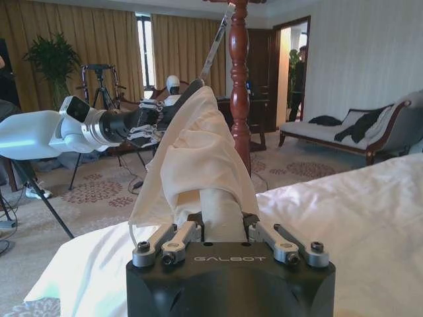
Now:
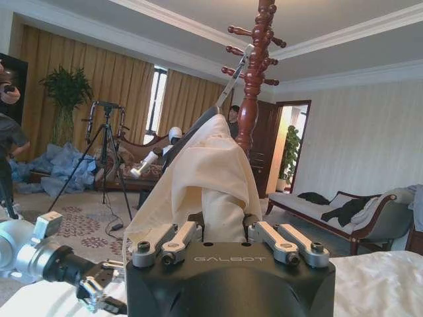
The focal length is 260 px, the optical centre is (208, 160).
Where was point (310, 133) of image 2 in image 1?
[314, 53]
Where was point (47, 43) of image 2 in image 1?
[16, 12]
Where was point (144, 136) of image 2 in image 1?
[143, 93]
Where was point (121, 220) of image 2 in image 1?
[140, 178]
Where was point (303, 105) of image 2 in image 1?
[302, 24]
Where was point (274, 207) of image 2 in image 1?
[286, 137]
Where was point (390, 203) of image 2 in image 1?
[404, 110]
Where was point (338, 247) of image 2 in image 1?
[352, 164]
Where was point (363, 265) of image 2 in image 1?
[376, 172]
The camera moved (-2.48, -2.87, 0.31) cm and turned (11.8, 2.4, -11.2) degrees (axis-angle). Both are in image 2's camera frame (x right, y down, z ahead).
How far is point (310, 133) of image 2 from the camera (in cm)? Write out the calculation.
Match in image 1: (314, 53)
Lens distortion: small
Corrected for the turn = (314, 53) rotated by (-11.8, -2.4, 11.2) degrees = (309, 132)
Shift in x = 309 - 310 = -1 px, too small to triangulate
Estimated depth ≈ 471.4 cm
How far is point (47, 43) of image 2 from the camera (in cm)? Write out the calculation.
Match in image 1: (16, 12)
Lens distortion: small
Corrected for the turn = (16, 12) rotated by (-11.8, -2.4, 11.2) degrees = (45, 41)
Shift in x = 45 - 47 = -2 px, too small to triangulate
Estimated depth ≈ 418.2 cm
